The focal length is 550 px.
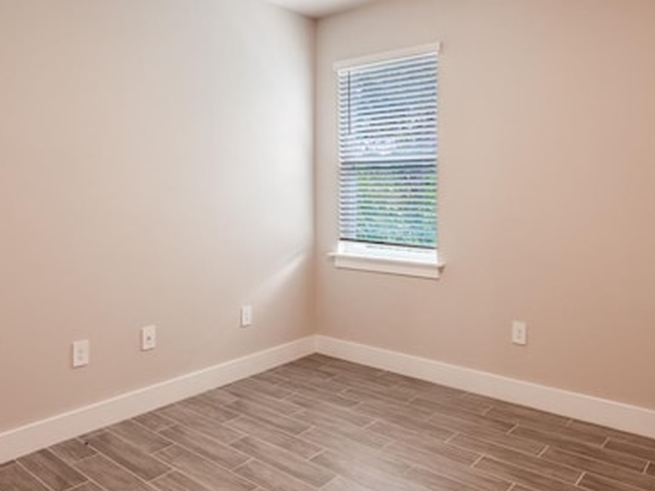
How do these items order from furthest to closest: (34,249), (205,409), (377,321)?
(377,321) → (205,409) → (34,249)

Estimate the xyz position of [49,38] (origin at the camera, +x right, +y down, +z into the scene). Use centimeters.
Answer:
(-137, -103, 266)

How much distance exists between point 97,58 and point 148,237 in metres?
1.01

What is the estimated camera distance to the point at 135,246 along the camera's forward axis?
3.12 metres

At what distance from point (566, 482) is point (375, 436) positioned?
892 mm

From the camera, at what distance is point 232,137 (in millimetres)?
3579

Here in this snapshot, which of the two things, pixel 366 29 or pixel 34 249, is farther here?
pixel 366 29

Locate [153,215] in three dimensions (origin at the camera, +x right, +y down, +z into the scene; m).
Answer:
(-1.00, -0.18, 3.20)

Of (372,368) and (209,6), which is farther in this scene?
(372,368)

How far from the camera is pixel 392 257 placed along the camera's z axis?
3842 millimetres

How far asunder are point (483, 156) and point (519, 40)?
2.31 ft

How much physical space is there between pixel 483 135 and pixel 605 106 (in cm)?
70

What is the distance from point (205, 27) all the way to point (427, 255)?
6.70 feet

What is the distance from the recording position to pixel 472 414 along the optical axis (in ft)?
10.3

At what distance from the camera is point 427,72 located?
11.6 ft

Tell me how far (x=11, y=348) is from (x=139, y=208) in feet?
3.04

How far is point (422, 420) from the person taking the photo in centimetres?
308

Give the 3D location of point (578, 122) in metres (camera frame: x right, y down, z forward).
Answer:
(1.37, -0.67, 2.95)

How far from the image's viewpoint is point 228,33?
3482 mm

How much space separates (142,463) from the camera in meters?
2.64

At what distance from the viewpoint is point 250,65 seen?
12.0ft

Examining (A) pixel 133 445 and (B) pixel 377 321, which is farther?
(B) pixel 377 321

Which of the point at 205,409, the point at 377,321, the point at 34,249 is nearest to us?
the point at 34,249
